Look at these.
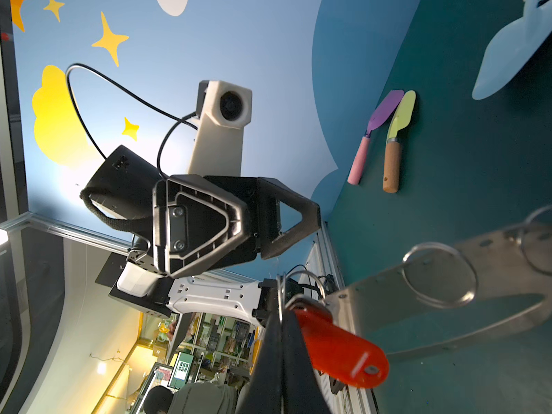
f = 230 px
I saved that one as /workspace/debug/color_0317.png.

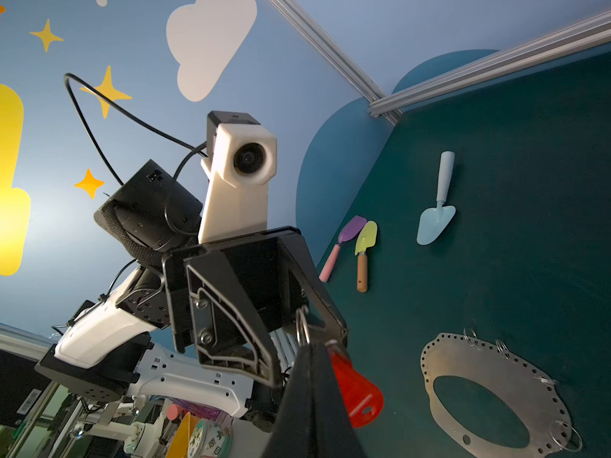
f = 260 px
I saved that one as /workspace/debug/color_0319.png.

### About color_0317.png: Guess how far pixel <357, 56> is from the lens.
21.5 inches

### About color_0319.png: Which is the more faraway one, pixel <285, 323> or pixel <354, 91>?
Pixel <354, 91>

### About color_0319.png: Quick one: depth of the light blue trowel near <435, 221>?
19.4 inches

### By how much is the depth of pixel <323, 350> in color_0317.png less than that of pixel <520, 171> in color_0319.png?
11.9 inches

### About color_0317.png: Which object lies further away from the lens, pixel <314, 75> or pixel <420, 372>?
Pixel <314, 75>

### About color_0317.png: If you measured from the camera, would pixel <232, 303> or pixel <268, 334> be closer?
Pixel <268, 334>

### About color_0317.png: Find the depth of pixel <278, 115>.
24.3 inches

